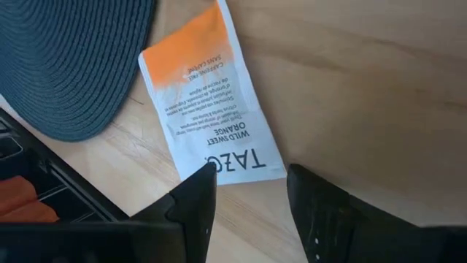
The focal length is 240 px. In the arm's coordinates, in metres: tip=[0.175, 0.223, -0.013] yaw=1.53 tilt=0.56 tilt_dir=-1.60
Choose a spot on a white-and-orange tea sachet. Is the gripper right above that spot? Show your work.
White-and-orange tea sachet: at (208, 109)
Spot straight below the gripper: (255, 172)
Error right in the image ~ -0.021 m
Error up in the image ~ 0.028 m
Image right, in the arm's axes = (cos(yaw), sin(yaw)) = (cos(1.53), sin(1.53)) = (0.041, 0.999)
Image up, in the arm's axes = (-sin(yaw), cos(yaw)) = (-0.999, 0.041)
Move = error right * image right + error up * image up = -0.021 * (0.041, 0.999) + 0.028 * (-0.999, 0.041) = (-0.029, -0.020) m
New position = tip + move = (0.175, 0.223) + (-0.029, -0.020) = (0.146, 0.203) m
Length of the move = sqrt((-0.029)**2 + (-0.020)**2) = 0.035 m
Lined up (within 0.02 m)? 0.035 >= 0.02, so no
